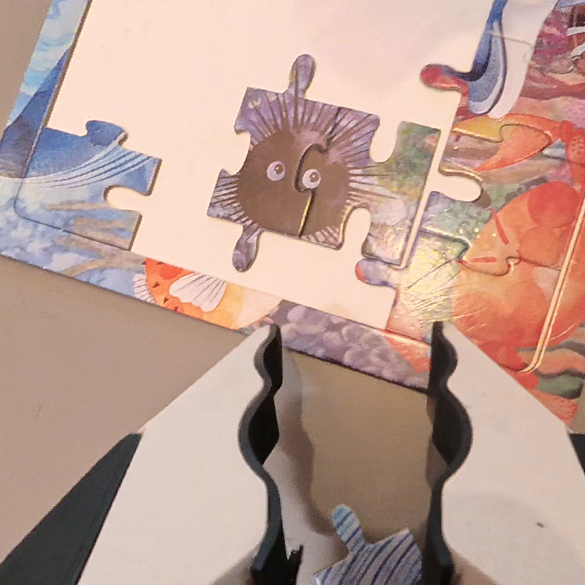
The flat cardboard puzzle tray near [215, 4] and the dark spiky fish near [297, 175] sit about 0.071m from each other.
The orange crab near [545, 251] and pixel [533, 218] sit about 0.011m from each other.
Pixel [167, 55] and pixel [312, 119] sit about 0.060m from each other.
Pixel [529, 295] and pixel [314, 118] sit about 0.093m from each other.
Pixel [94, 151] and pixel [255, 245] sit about 0.069m from each other.
